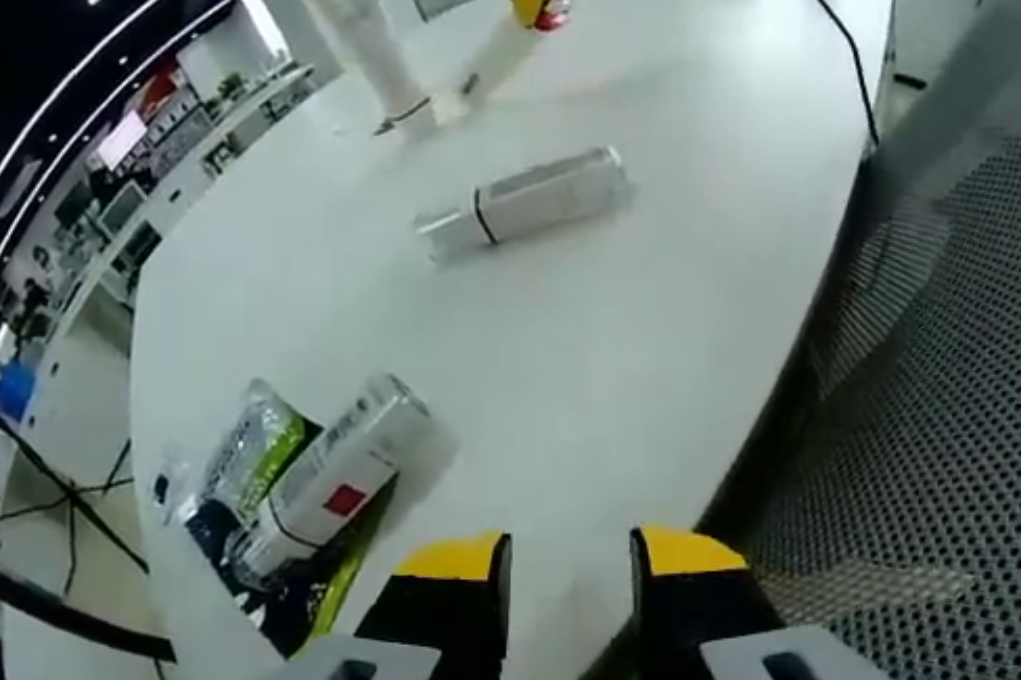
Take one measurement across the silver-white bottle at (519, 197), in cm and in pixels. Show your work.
True size ≈ 3.6 cm
Edges: (513, 174), (531, 235)
Size in the image = √((531 − 513)² + (235 − 174)²) = 64 px
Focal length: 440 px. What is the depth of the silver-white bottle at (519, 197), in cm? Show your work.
Distance = focal length × true size / size in the image = 440 × 3.6 / 64 = 24.8 cm
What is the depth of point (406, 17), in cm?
226.8
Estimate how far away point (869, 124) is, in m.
0.229
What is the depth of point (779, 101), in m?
0.270
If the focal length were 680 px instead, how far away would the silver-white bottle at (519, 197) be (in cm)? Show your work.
Distance = focal length × true size / size in the image = 680 × 3.6 / 64 = 38.2 cm
